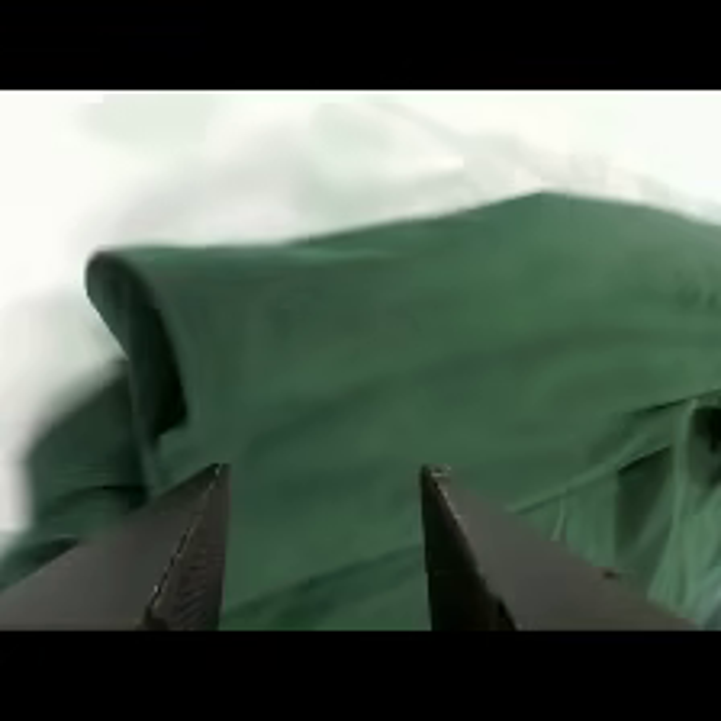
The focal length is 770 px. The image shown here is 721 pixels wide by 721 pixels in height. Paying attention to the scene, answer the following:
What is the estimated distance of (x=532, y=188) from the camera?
36.4cm

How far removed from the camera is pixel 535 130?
0.354 m

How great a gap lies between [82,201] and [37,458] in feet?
0.256

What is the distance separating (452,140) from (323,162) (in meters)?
0.070

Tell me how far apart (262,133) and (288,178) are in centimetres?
1.8

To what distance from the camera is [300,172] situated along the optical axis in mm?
273

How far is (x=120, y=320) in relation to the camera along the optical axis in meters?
0.242

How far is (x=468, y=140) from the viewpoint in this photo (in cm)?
32.6

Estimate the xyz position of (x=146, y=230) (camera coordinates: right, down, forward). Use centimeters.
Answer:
(-5.9, -4.4, 24.1)

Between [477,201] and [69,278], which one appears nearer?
[69,278]

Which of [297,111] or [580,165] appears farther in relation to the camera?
[580,165]

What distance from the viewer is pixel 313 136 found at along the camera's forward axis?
0.273 metres

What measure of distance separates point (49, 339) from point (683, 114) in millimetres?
374

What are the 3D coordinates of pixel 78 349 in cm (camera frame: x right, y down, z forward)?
(-7.8, -0.7, 23.5)

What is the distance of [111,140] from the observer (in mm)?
227

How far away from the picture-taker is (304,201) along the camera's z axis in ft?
0.910

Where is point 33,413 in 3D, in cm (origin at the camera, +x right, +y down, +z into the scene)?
(-9.0, 1.2, 23.1)

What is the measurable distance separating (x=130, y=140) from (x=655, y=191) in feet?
1.041

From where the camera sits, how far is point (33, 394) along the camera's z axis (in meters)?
0.229
